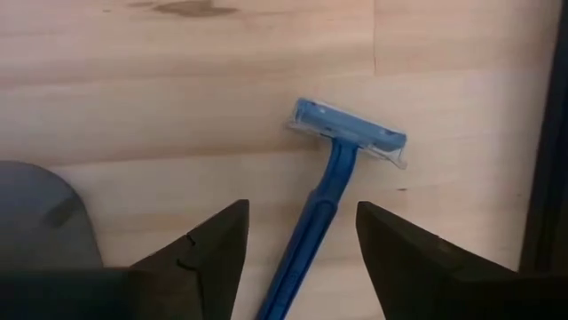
I need to point straight at the black frame rail located at (546, 133). How much left/right, how much up/down? Round it. 9 centimeters right and 3 centimeters up should do it.
Which gripper-frame move puts the fingers right at the blue razor located at (333, 192)? Round it. Move the gripper 1 centimeter right, 1 centimeter up and 0 centimeters back.
Is the dark grey bin located at (36, 213) leftward or rightward of the gripper? The answer is left.
